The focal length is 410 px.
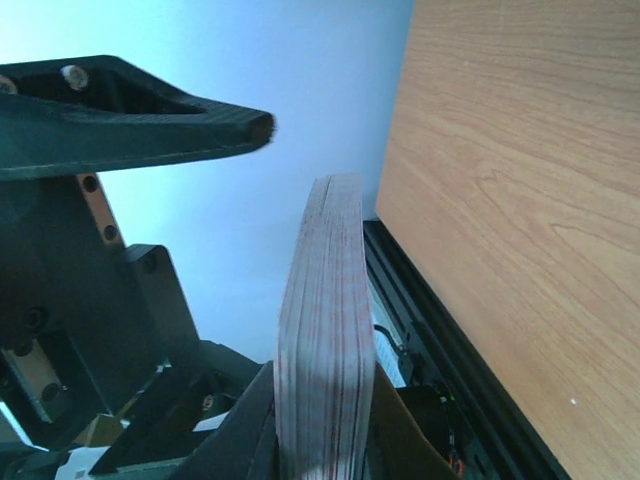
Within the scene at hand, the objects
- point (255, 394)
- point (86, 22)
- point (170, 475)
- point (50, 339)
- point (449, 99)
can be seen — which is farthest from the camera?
point (86, 22)

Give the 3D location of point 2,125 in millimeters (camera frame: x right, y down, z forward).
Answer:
(-61, -22, 78)

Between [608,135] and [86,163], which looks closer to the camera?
[86,163]

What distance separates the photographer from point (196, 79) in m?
0.473

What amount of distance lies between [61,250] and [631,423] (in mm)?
258

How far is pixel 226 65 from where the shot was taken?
471 millimetres

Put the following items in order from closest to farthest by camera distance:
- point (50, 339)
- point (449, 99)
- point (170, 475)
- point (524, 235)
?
point (170, 475) < point (50, 339) < point (524, 235) < point (449, 99)

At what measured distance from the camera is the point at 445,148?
14.38 inches

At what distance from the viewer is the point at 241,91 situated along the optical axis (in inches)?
19.24

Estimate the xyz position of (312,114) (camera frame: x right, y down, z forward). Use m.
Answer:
(-0.009, -0.160, 0.516)

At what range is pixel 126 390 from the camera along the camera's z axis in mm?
131

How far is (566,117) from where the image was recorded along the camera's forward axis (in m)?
0.234

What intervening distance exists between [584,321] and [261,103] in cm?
41.2

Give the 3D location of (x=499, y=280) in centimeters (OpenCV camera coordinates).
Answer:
(13.0, 2.9, 29.3)

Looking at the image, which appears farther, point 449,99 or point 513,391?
point 449,99

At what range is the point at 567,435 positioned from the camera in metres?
0.235

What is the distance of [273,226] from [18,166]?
51.0 centimetres

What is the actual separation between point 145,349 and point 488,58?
303mm

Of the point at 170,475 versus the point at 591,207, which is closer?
the point at 170,475

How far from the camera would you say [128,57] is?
1.476ft

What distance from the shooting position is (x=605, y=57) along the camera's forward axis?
0.686 feet

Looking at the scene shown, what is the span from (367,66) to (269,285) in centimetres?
35.1

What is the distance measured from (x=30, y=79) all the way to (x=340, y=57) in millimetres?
433
